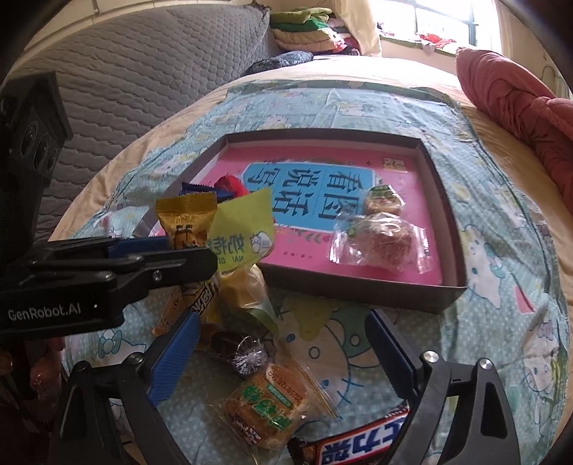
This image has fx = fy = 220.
For the surface at (163, 166) versus the surface at (418, 340), closer to the camera is the surface at (418, 340).
Seen from the camera, the surface at (313, 64) lies at a depth of 34 in.
Out of the surface at (202, 177) and the surface at (180, 228), closest to the camera is the surface at (180, 228).
Looking through the camera, the surface at (135, 219) is about 10 in away.
Along the camera's viewing axis, the surface at (367, 177) is 9 in out.
